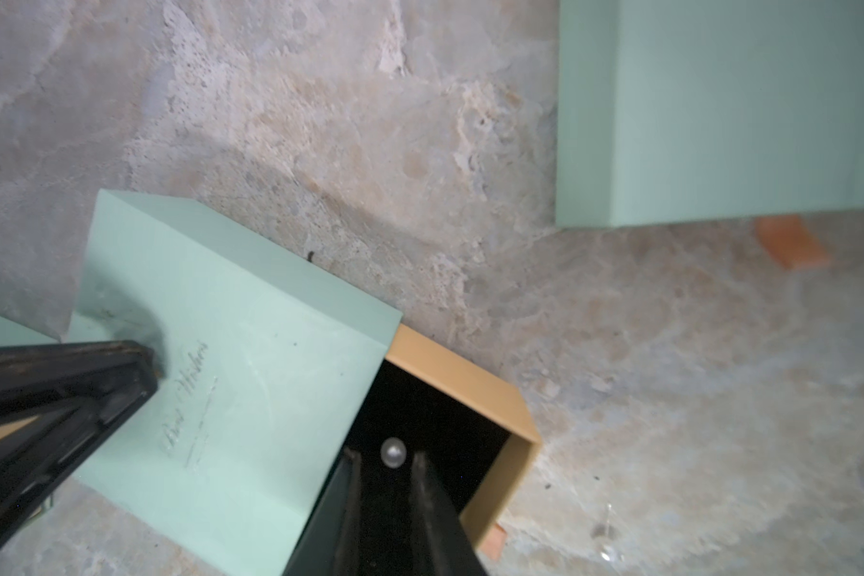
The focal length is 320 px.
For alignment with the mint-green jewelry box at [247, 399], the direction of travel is left.
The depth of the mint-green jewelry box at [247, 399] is four inches.
